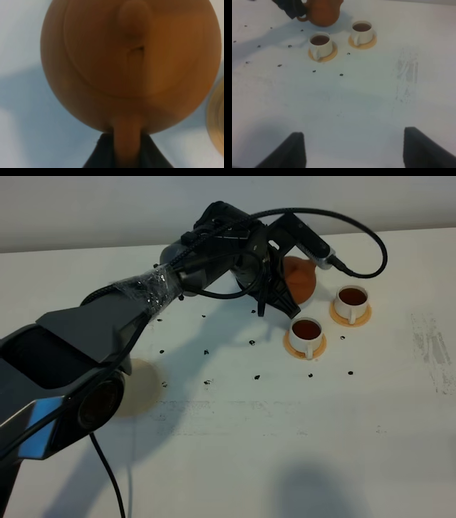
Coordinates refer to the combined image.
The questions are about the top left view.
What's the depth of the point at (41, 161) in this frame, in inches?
approx. 8.4 inches

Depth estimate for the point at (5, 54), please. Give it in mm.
approx. 222 millimetres

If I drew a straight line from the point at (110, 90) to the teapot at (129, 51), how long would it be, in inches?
approx. 0.6 inches

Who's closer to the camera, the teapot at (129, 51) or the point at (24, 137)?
the teapot at (129, 51)

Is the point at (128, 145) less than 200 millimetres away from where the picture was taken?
yes

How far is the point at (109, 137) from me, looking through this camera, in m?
approx. 0.098 metres

